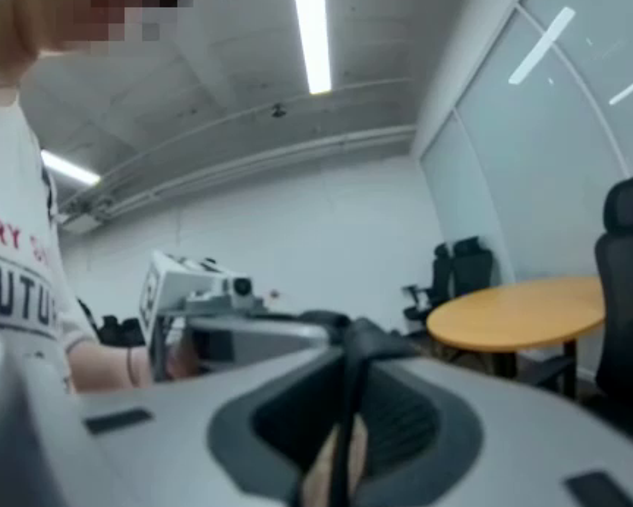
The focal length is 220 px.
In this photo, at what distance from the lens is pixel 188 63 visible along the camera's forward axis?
1.882 meters

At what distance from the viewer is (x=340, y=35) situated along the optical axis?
1.767m

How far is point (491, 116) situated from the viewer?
1114 millimetres

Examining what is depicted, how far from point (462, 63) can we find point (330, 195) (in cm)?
206.2

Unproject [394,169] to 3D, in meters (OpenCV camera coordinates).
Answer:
(1.041, -1.143, 2.728)

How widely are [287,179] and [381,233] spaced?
147.1 centimetres

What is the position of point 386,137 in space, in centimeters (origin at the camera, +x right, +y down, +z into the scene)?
(83.1, -144.3, 242.3)

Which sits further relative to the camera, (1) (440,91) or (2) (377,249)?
(2) (377,249)

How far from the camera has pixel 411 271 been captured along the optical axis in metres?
2.600

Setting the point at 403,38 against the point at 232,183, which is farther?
the point at 232,183

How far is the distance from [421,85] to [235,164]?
7.629 feet

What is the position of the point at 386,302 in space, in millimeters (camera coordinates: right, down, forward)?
(858, 623, 2638)

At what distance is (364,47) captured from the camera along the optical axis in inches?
75.60

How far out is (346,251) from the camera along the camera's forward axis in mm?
2743

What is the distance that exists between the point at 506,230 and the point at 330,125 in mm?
2500

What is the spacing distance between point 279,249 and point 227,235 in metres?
0.786

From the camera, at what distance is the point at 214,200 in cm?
311.1

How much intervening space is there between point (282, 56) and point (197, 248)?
274.7 centimetres

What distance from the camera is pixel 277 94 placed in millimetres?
2608

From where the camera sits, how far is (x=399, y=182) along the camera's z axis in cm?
269.8

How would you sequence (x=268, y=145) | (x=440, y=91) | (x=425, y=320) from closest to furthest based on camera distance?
(x=440, y=91) → (x=425, y=320) → (x=268, y=145)

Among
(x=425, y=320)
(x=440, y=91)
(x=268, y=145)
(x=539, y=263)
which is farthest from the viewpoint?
(x=268, y=145)

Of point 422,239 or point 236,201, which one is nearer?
point 422,239
